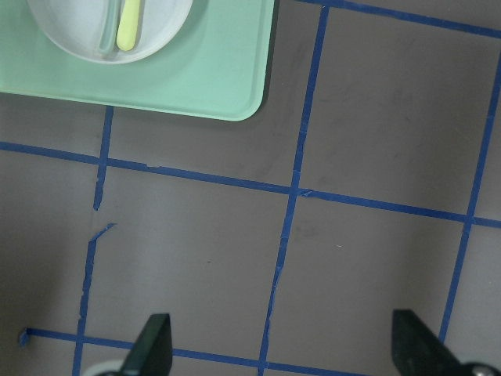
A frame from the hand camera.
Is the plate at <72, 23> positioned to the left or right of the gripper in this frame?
Left, I think.
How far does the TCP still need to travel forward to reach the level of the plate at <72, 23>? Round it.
Around 30 cm to go.
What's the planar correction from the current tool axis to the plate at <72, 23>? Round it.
Shift 23 cm to the left and 23 cm up.
